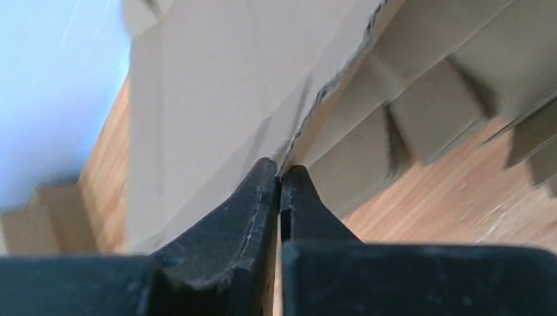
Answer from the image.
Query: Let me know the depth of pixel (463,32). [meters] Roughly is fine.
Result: 0.30 m
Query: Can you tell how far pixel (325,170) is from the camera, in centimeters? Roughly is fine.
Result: 39 cm
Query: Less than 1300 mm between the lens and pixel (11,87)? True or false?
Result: true
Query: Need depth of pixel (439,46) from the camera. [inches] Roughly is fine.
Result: 12 in
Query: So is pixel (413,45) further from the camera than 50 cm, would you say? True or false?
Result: false
